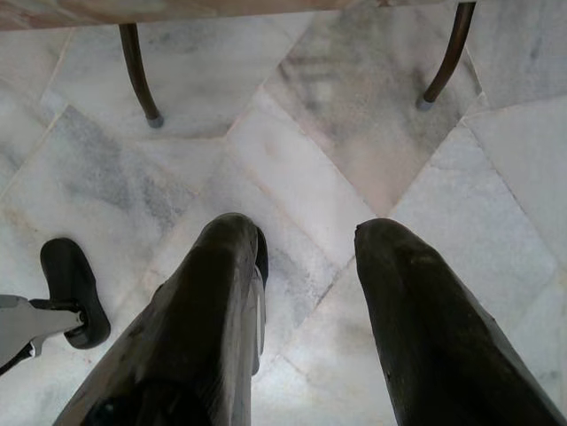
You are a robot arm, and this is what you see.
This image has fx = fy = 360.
Estimate depth: pixel (105,161). (Unit: mm) 633 mm
Quick sanity check: pixel (138,300) more than 1000 mm out from the camera? (Y/N) N
What distance is pixel (424,258) from the camera at in mm? 73 mm
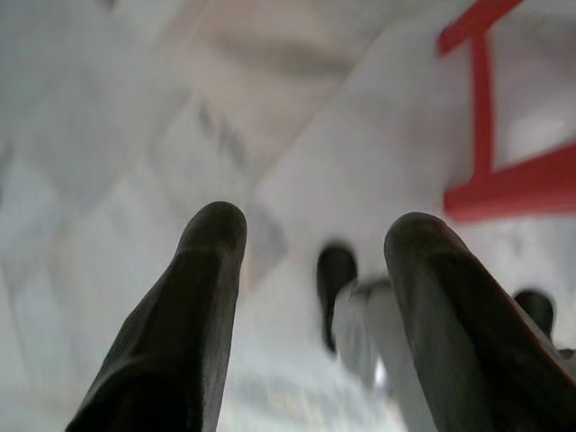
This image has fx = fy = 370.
Estimate depth: pixel (81,360). (Unit: mm) 657 mm
Quick sanity check: pixel (318,148) more than 370 mm out from the camera? (Y/N) Y
What distance is pixel (323,126) from the camera at in mm? 652 mm
